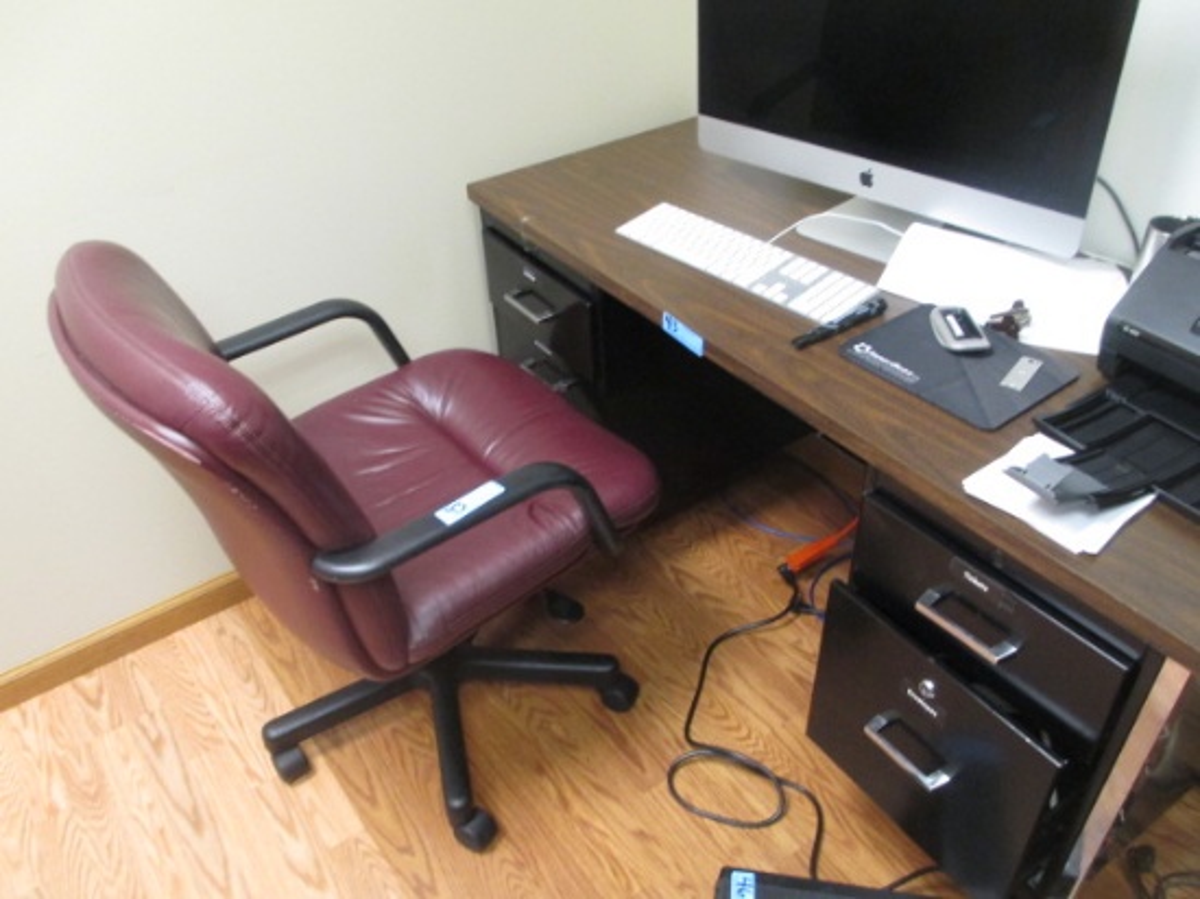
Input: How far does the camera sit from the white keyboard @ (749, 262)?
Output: Approximately 1.86 metres.
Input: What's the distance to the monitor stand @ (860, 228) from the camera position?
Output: 1.94 metres or so.
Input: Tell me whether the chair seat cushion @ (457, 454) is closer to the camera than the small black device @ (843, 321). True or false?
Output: False
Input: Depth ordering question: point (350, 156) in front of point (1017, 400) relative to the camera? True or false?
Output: False
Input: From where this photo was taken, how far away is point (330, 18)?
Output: Around 1.94 metres.
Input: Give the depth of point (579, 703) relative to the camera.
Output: Maybe 2.16 metres.
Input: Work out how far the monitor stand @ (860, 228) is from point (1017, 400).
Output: They're about 0.49 metres apart.
